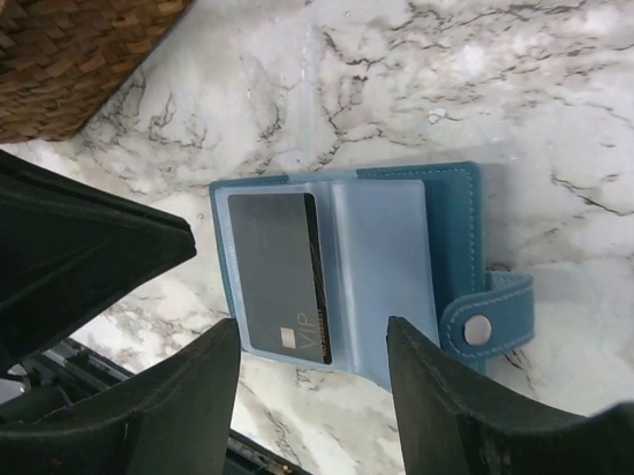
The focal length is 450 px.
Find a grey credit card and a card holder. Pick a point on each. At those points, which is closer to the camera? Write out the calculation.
Grey credit card: pixel (274, 225), depth: about 21.4 cm
Card holder: pixel (400, 230), depth: about 17.0 cm
Compare the depths: 17.0 < 21.4
Closer: card holder
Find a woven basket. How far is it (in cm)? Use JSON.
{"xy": [46, 52], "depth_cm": 21.5}
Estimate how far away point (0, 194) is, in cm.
13.7
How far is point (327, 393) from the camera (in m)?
0.253
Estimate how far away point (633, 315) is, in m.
0.159
